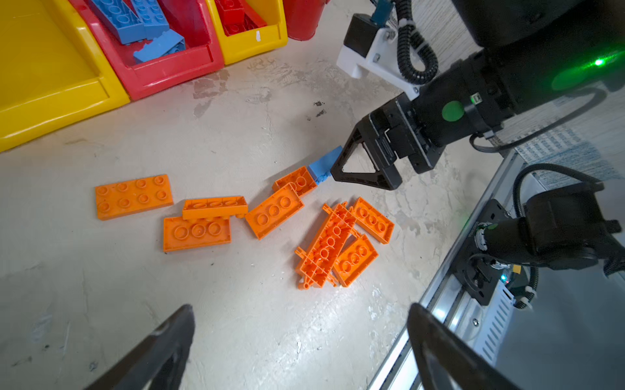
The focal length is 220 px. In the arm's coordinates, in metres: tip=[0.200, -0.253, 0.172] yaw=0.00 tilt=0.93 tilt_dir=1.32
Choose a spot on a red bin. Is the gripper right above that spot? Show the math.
Red bin: pixel (298, 25)
Spot straight below the gripper: (249, 303)
Gap right in the picture ≈ 0.044 m
Gap up in the picture ≈ 0.412 m
Picture right, in the arm's axes = (cos(yaw), sin(yaw)) = (cos(0.00), sin(0.00)) = (1.000, 0.000)
Picture up, in the arm's axes = (-sin(yaw), cos(yaw)) = (0.000, 1.000)
Move = gap right × picture right + gap up × picture up = 0.044 × (1.000, 0.000) + 0.412 × (0.000, 1.000) = (0.044, 0.412) m
New position = tip + move = (0.200, -0.253) + (0.044, 0.412) = (0.244, 0.159) m
Distance to move = √(0.044² + 0.412²) = 0.414 m
Lined up (within 0.02 m)? 0.414 ≥ 0.02, so no
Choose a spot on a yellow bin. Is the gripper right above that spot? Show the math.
Yellow bin: pixel (44, 39)
Spot straight below the gripper: (249, 303)
Gap right in the picture ≈ -0.261 m
Gap up in the picture ≈ 0.262 m
Picture right, in the arm's axes = (cos(yaw), sin(yaw)) = (cos(0.00), sin(0.00)) = (1.000, 0.000)
Picture up, in the arm's axes = (-sin(yaw), cos(yaw)) = (0.000, 1.000)
Move = gap right × picture right + gap up × picture up = -0.261 × (1.000, 0.000) + 0.262 × (0.000, 1.000) = (-0.261, 0.262) m
New position = tip + move = (0.200, -0.253) + (-0.261, 0.262) = (-0.061, 0.009) m
Distance to move = √((-0.261)² + 0.262²) = 0.370 m
Lined up (within 0.02 m)? 0.370 ≥ 0.02, so no
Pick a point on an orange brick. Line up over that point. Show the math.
Orange brick: pixel (131, 197)
Spot straight below the gripper: (249, 303)
Gap right in the picture ≈ -0.128 m
Gap up in the picture ≈ 0.093 m
Picture right, in the arm's axes = (cos(yaw), sin(yaw)) = (cos(0.00), sin(0.00)) = (1.000, 0.000)
Picture up, in the arm's axes = (-sin(yaw), cos(yaw)) = (0.000, 1.000)
Move = gap right × picture right + gap up × picture up = -0.128 × (1.000, 0.000) + 0.093 × (0.000, 1.000) = (-0.128, 0.093) m
New position = tip + move = (0.200, -0.253) + (-0.128, 0.093) = (0.072, -0.160) m
Distance to move = √((-0.128)² + 0.093²) = 0.158 m
Lined up to begin with (within 0.02 m)? 0.158 ≥ 0.02, so no
